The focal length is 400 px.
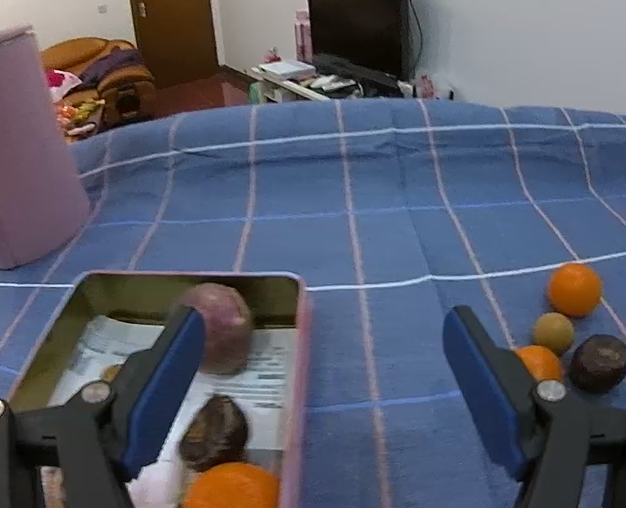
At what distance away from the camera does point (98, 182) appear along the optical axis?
40.2 centimetres

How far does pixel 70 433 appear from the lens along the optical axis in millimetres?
63

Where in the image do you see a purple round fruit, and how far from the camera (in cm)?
(222, 327), 19.5 cm

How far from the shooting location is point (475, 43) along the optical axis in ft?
4.043

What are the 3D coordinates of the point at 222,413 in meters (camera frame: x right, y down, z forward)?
(-0.041, 0.073, 0.165)

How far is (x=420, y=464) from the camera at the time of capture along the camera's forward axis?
0.168 meters

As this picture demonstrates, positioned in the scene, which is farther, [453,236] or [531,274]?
[453,236]

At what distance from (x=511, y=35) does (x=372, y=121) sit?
111.9 centimetres

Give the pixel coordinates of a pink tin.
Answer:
(293, 388)

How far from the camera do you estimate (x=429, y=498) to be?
0.500 ft

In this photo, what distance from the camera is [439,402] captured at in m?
0.193

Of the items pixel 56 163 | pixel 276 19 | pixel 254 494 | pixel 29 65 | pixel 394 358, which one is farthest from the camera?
pixel 276 19

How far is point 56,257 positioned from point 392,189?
328 millimetres

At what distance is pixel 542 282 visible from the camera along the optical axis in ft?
0.833

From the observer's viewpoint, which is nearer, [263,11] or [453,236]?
[453,236]

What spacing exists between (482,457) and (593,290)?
134 mm

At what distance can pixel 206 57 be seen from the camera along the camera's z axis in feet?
12.800

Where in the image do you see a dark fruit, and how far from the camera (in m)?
(213, 433), 0.159 m

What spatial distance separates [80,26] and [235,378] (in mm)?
4290

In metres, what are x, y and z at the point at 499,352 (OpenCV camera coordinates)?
(0.047, 0.026, 0.090)
